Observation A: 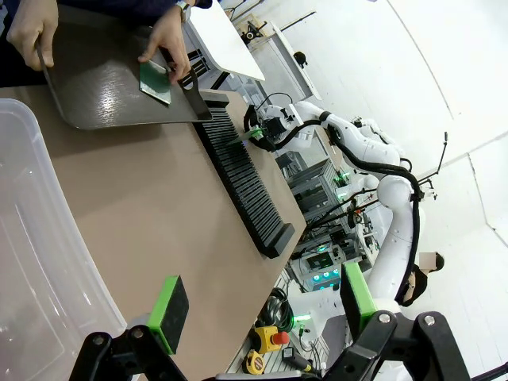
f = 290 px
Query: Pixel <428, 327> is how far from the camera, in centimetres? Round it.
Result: about 8 cm
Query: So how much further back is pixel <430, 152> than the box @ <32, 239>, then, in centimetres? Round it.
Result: about 346 cm
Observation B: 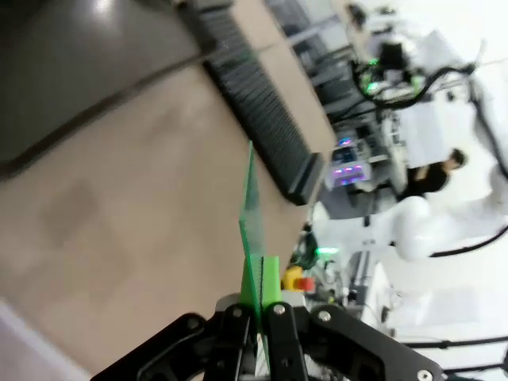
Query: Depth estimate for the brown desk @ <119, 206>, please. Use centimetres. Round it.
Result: about 34 cm
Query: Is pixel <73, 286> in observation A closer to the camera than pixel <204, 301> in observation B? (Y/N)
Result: Y
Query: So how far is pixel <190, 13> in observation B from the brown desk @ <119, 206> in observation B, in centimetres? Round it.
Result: about 38 cm
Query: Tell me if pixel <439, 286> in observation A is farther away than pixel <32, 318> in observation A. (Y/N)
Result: Y
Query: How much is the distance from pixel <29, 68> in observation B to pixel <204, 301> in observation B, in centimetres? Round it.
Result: about 40 cm
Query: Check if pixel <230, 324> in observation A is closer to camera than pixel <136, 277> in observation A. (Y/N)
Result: N
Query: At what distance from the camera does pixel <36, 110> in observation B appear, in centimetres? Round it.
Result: about 25 cm
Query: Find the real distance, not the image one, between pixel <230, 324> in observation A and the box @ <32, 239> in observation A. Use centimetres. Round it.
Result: about 40 cm
